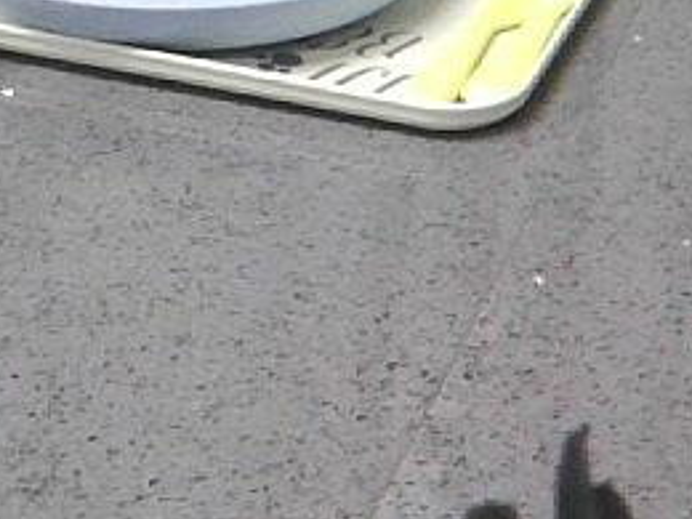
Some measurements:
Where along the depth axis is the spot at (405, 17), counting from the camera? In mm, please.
Around 590 millimetres.

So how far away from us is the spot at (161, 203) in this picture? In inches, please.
Around 18.1 inches.

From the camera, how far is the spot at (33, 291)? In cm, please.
Around 42.0 centimetres.

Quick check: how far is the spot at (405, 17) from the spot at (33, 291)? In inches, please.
Around 9.4 inches.

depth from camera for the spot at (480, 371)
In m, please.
Around 0.379 metres.

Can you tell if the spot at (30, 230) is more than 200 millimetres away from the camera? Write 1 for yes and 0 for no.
1

